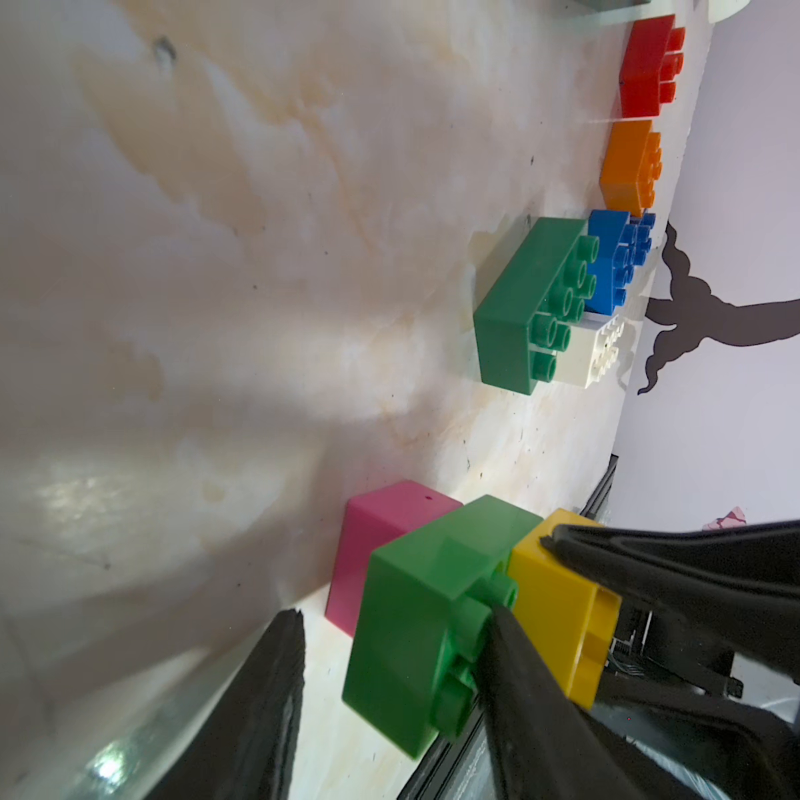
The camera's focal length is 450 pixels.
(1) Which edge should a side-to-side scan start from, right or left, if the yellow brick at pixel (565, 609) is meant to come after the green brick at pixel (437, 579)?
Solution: left
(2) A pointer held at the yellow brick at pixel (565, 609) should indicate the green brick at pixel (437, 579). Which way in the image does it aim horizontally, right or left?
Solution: left
